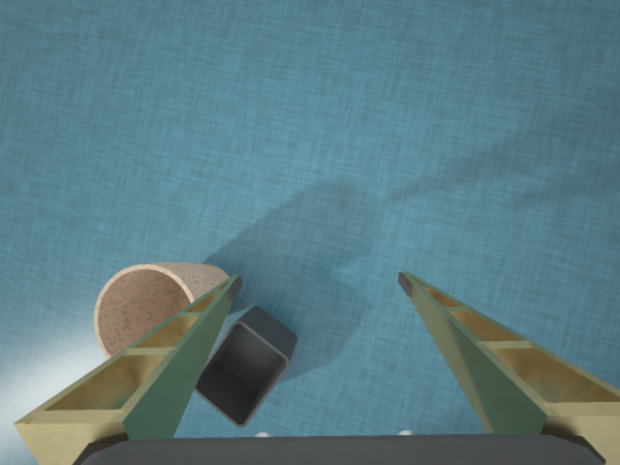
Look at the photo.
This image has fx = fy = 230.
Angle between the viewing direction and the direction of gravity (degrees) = 6
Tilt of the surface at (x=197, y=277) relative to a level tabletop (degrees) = 85
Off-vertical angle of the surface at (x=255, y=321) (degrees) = 0
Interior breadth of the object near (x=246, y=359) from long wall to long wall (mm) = 52
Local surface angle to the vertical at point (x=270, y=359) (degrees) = 90
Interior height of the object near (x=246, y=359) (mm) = 40
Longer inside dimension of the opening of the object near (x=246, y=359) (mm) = 66
